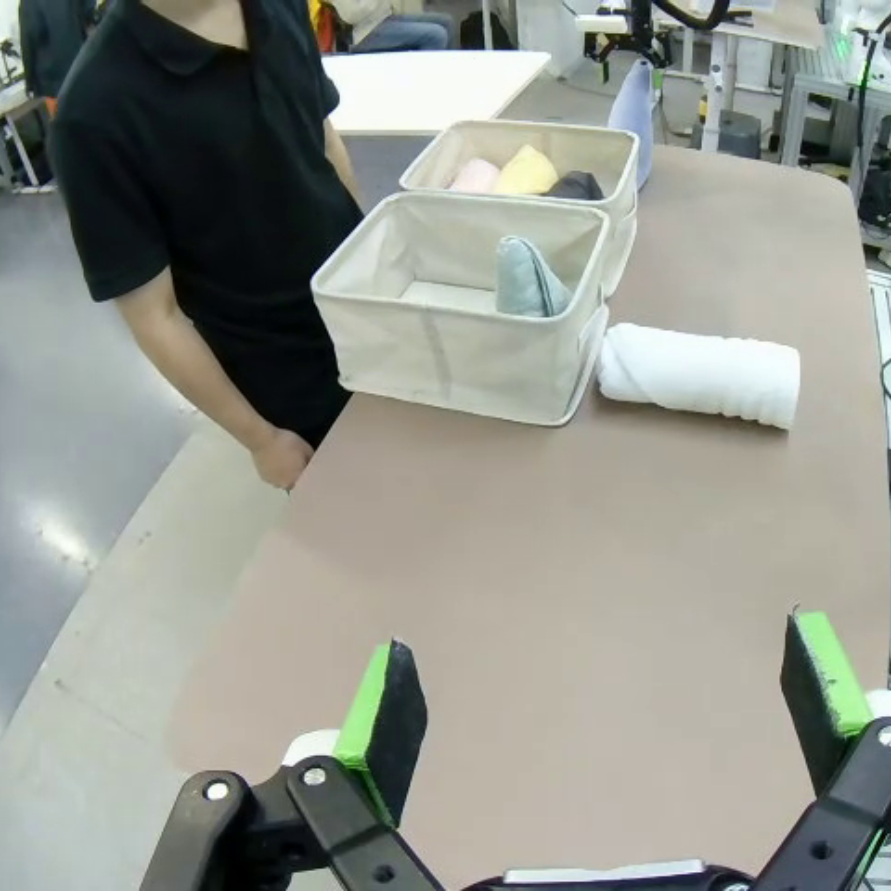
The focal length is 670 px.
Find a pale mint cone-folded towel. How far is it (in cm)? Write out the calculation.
Position in the image: (529, 279)
Opposite edges: (534, 245), (534, 316)
Size in pixels = 316 - 245 = 71 px
Actual size ≈ 6.7 cm
Depth = focal length * actual size / size in pixels = 670 * 6.7 / 71 = 63.2 cm
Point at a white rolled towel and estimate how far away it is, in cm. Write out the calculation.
Position in the image: (700, 372)
Opposite edges: (600, 356), (799, 389)
Size in pixels = sqrt((799 - 600)^2 + (389 - 356)^2) = 202 px
Actual size ≈ 20.8 cm
Depth = focal length * actual size / size in pixels = 670 * 20.8 / 202 = 69.0 cm
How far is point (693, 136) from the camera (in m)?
2.80
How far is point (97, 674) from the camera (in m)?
1.40
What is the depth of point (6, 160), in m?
3.20
